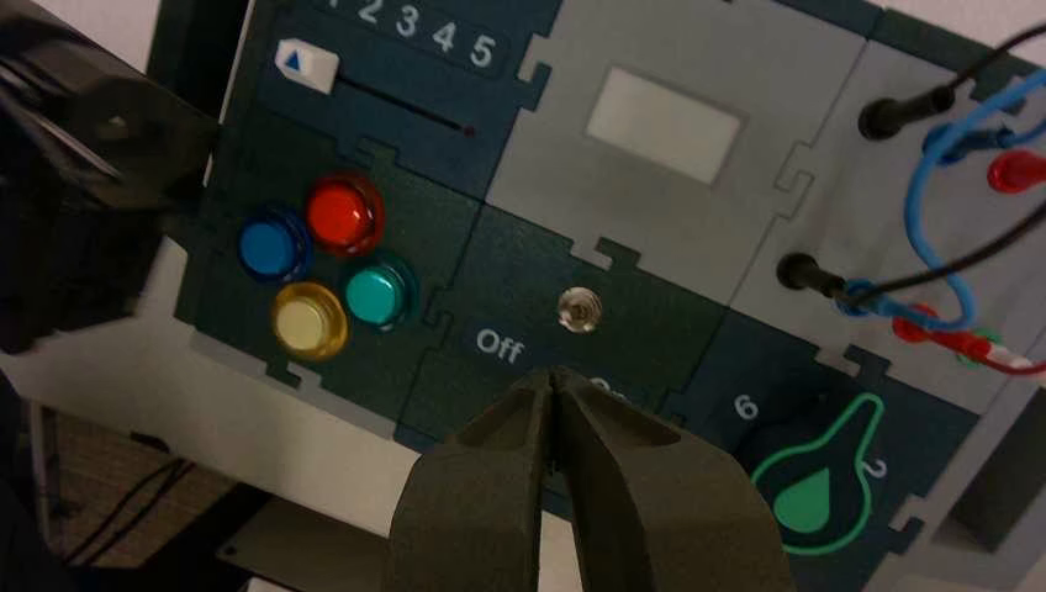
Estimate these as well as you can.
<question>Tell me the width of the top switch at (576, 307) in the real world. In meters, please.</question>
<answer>0.017 m</answer>
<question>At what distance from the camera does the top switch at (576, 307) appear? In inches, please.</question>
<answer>8.2 in</answer>
